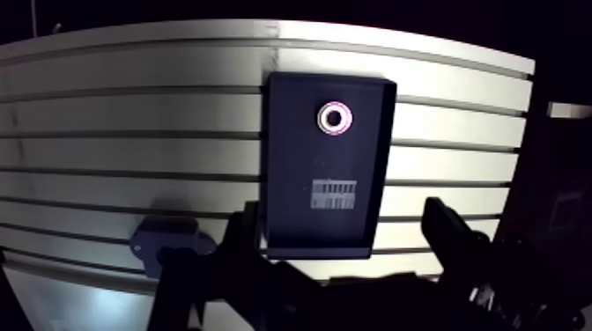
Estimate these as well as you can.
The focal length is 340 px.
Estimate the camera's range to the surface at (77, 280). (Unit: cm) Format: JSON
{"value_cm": 43.0}
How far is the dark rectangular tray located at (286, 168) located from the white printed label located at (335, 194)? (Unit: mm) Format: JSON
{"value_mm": 64}
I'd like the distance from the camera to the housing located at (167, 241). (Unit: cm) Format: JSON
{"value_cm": 38.2}
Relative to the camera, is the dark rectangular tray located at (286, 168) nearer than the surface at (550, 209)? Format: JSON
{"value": true}
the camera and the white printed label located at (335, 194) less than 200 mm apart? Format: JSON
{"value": false}
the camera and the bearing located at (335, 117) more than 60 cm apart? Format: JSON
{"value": false}
